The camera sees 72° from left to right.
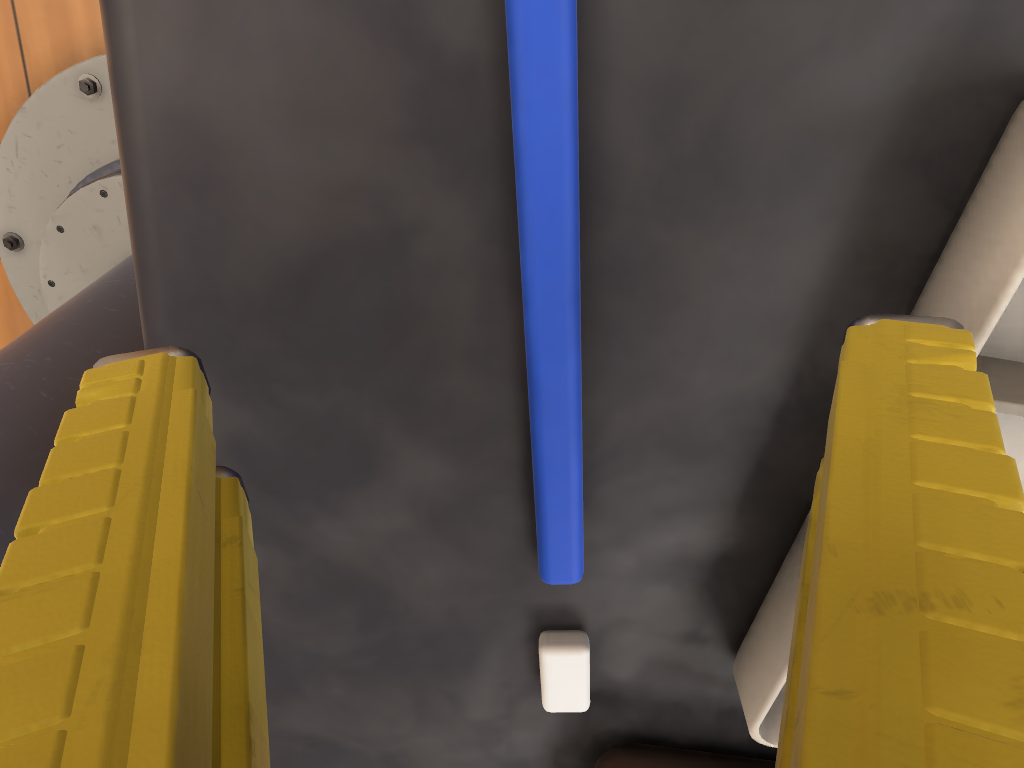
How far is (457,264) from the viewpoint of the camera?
0.562 ft

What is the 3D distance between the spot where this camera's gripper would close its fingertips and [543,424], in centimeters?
3.8

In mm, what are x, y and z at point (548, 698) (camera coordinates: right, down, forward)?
(13, 109, 244)

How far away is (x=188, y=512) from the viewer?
96 mm

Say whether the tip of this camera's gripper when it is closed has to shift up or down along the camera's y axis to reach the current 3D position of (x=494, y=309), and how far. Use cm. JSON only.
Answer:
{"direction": "up", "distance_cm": 2.6}

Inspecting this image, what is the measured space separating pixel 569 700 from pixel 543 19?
21.1cm

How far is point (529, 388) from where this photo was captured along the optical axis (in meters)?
0.18

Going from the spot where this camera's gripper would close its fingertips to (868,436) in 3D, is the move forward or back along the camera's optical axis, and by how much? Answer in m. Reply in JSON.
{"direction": "back", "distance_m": 0.048}

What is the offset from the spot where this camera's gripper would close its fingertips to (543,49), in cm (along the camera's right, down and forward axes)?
(0.5, -7.3, -0.9)

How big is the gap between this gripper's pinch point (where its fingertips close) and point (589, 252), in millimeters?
48

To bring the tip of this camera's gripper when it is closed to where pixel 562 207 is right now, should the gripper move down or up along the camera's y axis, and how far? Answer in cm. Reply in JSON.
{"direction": "up", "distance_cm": 4.6}

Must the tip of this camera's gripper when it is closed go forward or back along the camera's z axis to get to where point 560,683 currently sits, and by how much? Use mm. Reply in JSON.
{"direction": "forward", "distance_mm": 92}

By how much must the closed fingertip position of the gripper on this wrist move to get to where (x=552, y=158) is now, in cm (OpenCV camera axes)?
(0.7, -5.5, 0.2)

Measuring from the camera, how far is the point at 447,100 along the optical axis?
0.15m

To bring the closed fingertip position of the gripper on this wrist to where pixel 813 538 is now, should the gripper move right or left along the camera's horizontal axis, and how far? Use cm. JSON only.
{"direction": "right", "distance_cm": 5.2}

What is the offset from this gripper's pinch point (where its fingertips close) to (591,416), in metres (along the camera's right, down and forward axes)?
(0.020, 0.001, 0.047)

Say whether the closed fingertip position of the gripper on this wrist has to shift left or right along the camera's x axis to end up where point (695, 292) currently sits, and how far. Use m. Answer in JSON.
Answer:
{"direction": "right", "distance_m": 0.044}

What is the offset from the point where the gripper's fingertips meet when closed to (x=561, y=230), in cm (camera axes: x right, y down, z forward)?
(1.0, -4.2, 1.0)
